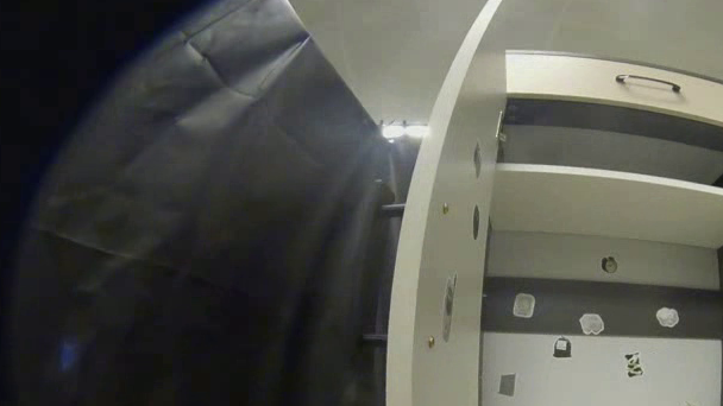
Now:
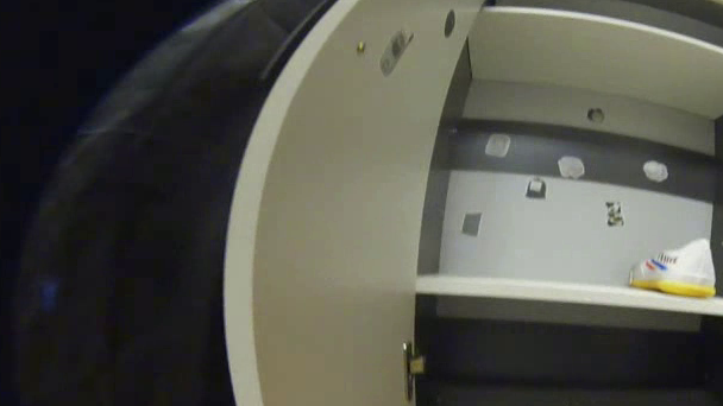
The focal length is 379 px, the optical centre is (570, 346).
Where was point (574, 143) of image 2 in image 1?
[592, 296]
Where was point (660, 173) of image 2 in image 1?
[672, 319]
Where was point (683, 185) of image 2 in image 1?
[693, 327]
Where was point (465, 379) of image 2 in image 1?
out of view
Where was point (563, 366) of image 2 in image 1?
out of view
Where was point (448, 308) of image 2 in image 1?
out of view
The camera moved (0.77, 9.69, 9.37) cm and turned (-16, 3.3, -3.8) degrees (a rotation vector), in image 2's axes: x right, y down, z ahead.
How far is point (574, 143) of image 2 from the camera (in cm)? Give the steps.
Match in image 1: (592, 296)
Lens distortion: too large to triangulate
Depth by eye ≈ 56.5 cm
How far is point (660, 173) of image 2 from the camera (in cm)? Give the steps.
Match in image 1: (672, 319)
Lens distortion: too large to triangulate
Depth by eye ≈ 60.0 cm
